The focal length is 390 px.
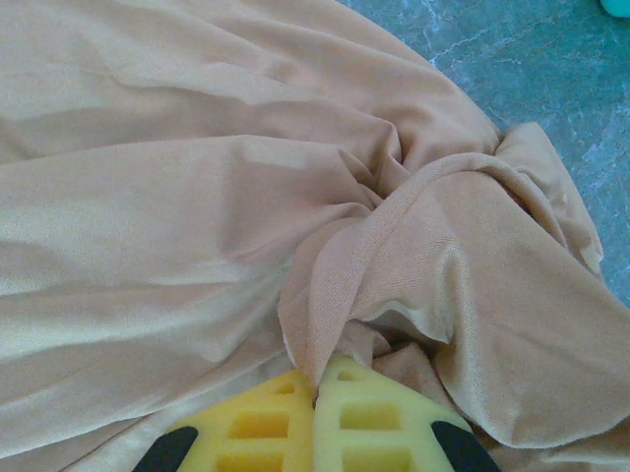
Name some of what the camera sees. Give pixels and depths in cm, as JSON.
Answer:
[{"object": "t-shirt", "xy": [198, 197], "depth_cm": 14.9}]

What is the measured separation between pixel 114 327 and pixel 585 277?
0.154 meters

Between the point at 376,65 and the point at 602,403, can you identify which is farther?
the point at 376,65

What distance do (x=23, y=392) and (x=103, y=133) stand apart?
0.099m

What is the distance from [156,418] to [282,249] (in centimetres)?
7.9

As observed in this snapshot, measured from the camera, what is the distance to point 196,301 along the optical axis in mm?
144

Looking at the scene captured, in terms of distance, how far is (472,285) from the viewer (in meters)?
0.111

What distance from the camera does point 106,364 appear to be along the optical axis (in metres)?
0.138

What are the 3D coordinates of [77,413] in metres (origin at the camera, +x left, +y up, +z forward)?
(0.081, -0.062, 0.134)

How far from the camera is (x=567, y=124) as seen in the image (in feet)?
0.909

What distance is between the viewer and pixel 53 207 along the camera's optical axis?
136mm

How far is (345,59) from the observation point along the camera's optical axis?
189 mm

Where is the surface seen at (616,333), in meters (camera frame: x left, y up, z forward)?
(-0.084, -0.027, 0.105)

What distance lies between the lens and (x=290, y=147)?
163mm

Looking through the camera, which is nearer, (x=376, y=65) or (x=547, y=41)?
(x=376, y=65)

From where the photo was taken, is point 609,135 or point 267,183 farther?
point 609,135

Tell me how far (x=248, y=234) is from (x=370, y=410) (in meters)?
0.098

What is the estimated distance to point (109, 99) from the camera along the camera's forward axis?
6.08 inches
